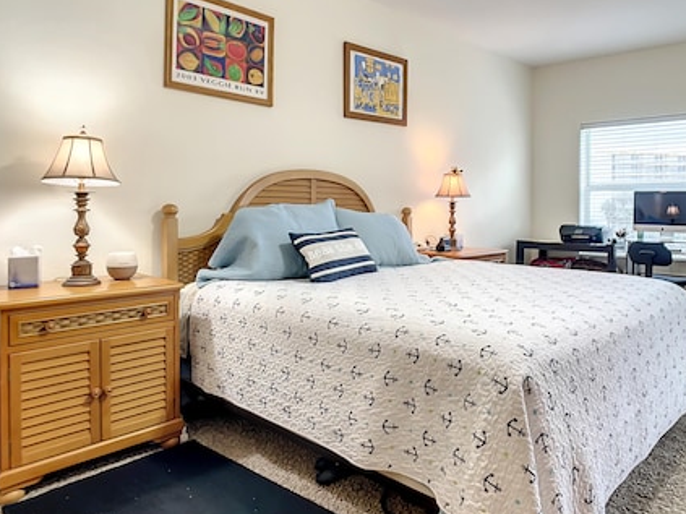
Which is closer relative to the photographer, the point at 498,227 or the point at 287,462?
the point at 287,462

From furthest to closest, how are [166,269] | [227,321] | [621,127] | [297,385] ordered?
[621,127] → [166,269] → [227,321] → [297,385]

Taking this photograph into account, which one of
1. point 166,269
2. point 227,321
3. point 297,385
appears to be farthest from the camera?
point 166,269

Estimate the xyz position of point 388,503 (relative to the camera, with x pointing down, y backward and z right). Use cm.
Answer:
(88, -193, 17)

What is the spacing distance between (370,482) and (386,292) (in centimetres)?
74

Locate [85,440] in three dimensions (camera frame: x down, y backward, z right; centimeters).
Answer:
(71, -222, -100)

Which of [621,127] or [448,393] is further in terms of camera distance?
[621,127]

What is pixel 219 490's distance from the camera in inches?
82.1

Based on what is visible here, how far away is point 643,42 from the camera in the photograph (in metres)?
4.45

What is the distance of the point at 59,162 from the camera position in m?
2.29

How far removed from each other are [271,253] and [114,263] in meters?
0.71

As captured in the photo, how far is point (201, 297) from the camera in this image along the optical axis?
8.51 ft

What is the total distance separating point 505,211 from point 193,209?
11.0 ft

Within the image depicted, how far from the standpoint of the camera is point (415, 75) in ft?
13.6

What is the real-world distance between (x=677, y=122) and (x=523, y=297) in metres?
3.72

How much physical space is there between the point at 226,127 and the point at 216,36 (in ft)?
1.66

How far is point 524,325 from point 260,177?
2.10 meters

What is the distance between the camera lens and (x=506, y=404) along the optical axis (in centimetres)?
130

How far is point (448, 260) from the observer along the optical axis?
3625mm

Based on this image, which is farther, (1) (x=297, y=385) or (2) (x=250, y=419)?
(2) (x=250, y=419)

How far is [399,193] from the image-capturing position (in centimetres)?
414

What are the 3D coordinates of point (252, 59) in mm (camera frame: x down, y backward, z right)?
(-1192, -3138, -537)

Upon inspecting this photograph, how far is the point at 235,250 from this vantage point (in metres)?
2.79
